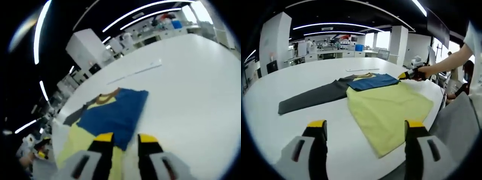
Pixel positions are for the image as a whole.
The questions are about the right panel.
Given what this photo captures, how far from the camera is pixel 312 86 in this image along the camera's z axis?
34.1 cm

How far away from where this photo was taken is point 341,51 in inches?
87.70

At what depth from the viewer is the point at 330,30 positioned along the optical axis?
16.005 ft

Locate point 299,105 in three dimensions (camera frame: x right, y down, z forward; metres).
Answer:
(-0.246, 0.067, 0.216)

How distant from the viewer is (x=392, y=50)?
416.0 centimetres

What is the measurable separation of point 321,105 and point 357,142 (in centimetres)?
17.8

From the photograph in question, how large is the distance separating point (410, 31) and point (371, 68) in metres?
5.441

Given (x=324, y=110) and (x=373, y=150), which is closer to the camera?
(x=373, y=150)

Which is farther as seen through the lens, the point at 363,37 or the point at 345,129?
the point at 363,37

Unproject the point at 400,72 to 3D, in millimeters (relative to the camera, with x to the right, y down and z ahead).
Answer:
(334, -145, 693)

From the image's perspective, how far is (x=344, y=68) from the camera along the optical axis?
61.3 centimetres

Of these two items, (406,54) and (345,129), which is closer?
(345,129)

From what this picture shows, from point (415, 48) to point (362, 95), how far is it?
5.473m

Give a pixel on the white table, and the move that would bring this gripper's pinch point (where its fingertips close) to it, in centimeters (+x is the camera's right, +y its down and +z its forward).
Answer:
[297, 78], offset (-46.4, -11.2, 27.7)

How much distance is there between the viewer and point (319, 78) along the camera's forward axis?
421 mm

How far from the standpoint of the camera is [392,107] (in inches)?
10.57

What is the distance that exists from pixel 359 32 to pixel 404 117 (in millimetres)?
7809

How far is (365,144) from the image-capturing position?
0.150 meters
